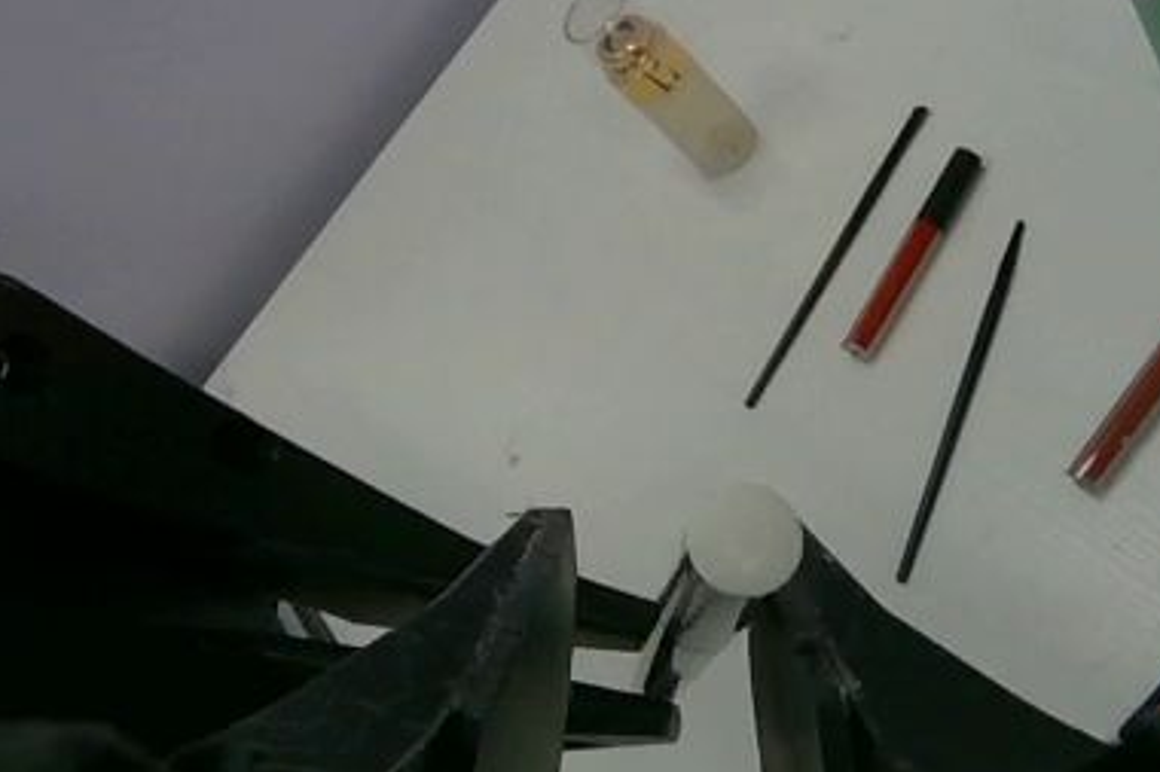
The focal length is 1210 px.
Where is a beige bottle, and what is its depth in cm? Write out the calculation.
Position in the image: (639, 50)
Edge pixels: (634, 106), (688, 52)
Apparent size = √((688 − 634)² + (106 − 52)²) = 76 px
True size ≈ 3.6 cm
Distance from the camera = focal length × true size / apparent size = 1210 × 3.6 / 76 = 57.3 cm
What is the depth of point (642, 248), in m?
0.632
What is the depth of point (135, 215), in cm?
77.1
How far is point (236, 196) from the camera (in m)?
0.805
